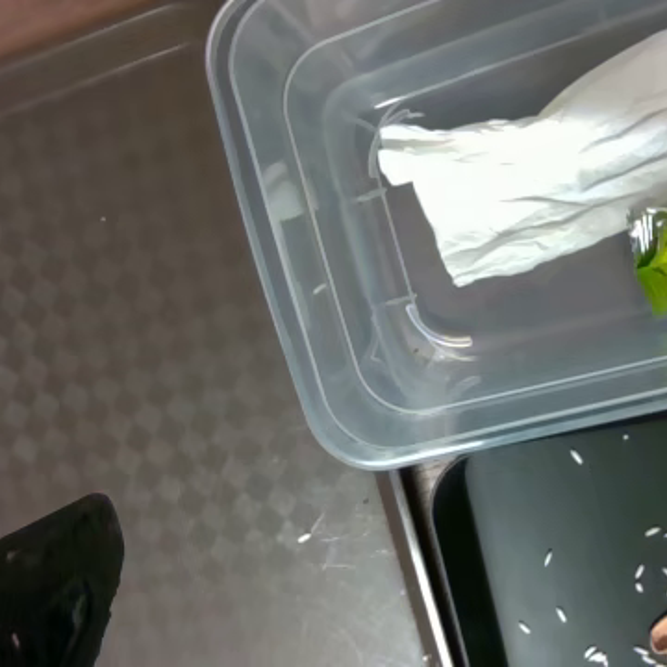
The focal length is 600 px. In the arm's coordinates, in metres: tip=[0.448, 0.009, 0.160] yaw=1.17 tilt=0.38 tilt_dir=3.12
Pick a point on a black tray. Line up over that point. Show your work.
Black tray: pixel (523, 503)
Spot straight below the gripper: (447, 445)
Gap right in the image ≈ 0.024 m
Gap up in the image ≈ -0.052 m
Image right, in the arm's axes = (cos(yaw), sin(yaw)) = (cos(1.17), sin(1.17)) = (0.390, 0.921)
Image up, in the arm's axes = (-sin(yaw), cos(yaw)) = (-0.921, 0.390)
Move = gap right × image right + gap up × image up = 0.024 × (0.390, 0.921) + (-0.052) × (-0.921, 0.390) = (0.057, 0.002) m
Target = tip + move = (0.448, 0.009) + (0.057, 0.002) = (0.505, 0.011) m
Distance to move = √(0.057² + 0.002²) = 0.057 m
Already lined up (within 0.02 m)? 0.057 ≥ 0.02, so no
